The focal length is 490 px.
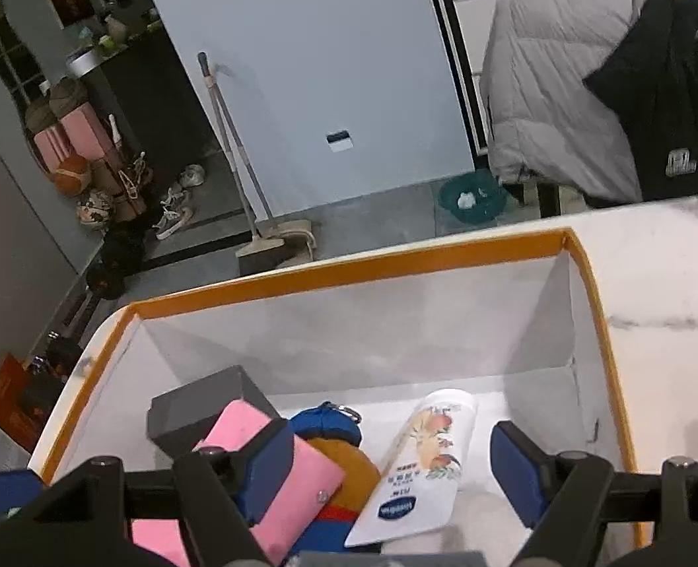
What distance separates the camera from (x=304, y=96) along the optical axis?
166.6 cm

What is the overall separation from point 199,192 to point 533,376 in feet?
9.092

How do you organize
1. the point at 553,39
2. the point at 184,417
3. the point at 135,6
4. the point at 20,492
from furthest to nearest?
the point at 135,6 > the point at 553,39 > the point at 184,417 > the point at 20,492

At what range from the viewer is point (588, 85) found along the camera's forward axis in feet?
1.987

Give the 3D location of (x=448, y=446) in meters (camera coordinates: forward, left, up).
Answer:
(0.232, -0.048, -0.081)

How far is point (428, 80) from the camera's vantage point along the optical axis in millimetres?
1597

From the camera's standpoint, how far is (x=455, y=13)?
1.459 metres

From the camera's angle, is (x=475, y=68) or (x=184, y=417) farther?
(x=475, y=68)

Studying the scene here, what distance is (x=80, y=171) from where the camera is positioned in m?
2.256

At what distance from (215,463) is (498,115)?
769 mm

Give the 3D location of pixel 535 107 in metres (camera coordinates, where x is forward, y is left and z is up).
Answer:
(0.702, -0.285, 0.279)

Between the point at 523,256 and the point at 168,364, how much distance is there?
26.0 centimetres

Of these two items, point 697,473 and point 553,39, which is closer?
point 697,473

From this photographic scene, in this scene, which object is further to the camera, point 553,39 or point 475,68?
point 475,68

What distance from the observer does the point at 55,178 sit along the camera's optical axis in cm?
224.9

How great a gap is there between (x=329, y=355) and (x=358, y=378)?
0.091ft

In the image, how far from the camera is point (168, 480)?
0.086m

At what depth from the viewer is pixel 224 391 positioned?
0.936 feet

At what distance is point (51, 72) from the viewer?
228.3 centimetres

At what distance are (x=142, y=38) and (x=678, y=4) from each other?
305.8 cm

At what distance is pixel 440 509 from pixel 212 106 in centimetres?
164.8

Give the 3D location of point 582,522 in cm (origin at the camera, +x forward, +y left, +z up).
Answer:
(6.3, -3.5, -3.6)

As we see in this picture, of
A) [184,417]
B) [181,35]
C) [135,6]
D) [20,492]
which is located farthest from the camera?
[135,6]
